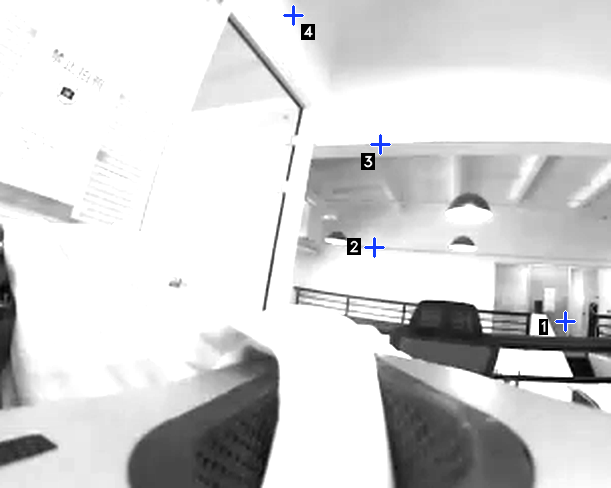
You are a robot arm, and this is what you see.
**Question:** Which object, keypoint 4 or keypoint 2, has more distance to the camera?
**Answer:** keypoint 2

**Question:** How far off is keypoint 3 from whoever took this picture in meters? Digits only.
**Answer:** 1.92

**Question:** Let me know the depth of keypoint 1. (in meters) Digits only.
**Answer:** 6.01

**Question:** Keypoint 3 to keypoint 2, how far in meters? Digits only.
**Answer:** 5.88

